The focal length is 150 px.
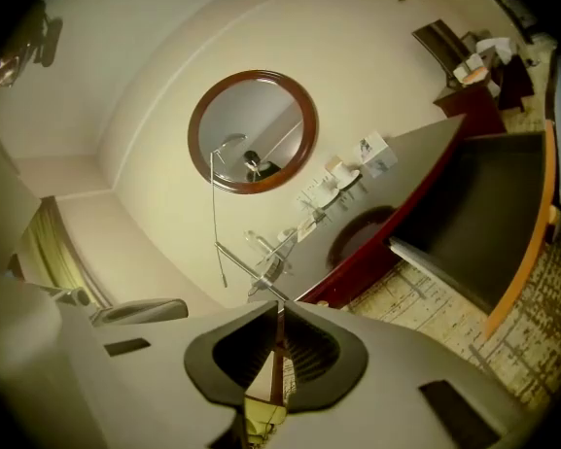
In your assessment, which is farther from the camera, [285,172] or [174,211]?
[174,211]

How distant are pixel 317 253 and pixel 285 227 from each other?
459 mm

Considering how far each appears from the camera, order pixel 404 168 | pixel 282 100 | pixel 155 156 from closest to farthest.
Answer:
pixel 404 168, pixel 282 100, pixel 155 156

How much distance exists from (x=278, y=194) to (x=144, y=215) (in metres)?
1.14

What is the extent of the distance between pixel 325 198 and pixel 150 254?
1.34 m

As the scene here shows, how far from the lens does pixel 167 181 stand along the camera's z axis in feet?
2.93

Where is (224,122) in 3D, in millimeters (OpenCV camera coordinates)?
(-350, -635, 778)

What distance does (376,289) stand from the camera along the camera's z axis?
93.1 cm

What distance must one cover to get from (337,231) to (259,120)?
0.78m

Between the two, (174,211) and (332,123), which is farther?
(174,211)

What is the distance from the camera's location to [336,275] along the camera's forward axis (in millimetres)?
340

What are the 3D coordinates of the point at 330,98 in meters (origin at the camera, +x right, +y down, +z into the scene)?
(0.295, -0.755, 0.698)

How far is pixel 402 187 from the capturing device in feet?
1.11

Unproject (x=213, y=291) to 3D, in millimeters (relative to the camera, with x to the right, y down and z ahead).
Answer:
(-552, 546, 1082)

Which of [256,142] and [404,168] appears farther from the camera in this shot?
[256,142]

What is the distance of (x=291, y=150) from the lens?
2.609 ft

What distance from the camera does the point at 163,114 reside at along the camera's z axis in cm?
76.7

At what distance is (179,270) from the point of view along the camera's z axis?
3.428 feet

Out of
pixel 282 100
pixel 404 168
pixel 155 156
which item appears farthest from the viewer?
pixel 155 156

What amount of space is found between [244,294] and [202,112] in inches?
52.84

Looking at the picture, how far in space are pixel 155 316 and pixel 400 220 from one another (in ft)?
1.50

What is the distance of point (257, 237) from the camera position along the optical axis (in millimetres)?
941

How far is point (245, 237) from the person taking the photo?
0.95 metres
